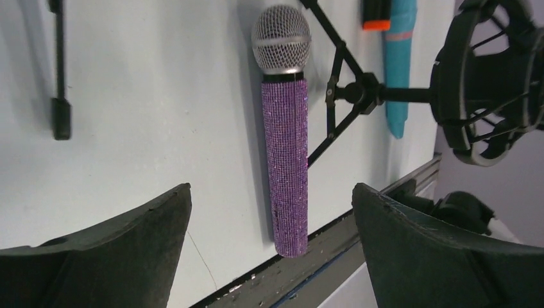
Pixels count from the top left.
Query: Of the purple mic at pixel 285,148 and the surface at 361,282, which lies nearer to the camera?
Result: Of the two, the purple mic at pixel 285,148 and the surface at 361,282, the one nearest the camera is the purple mic at pixel 285,148.
Query: farther from camera: the surface at 110,212 or the surface at 32,38?
Result: Out of the surface at 110,212 and the surface at 32,38, the one further from the camera is the surface at 110,212.
Query: If you measured straight from the purple mic at pixel 285,148 to the surface at 32,38 with a ruler, what would you get?
Result: Measured in 3D, the distance from the purple mic at pixel 285,148 to the surface at 32,38 is 183 millimeters.
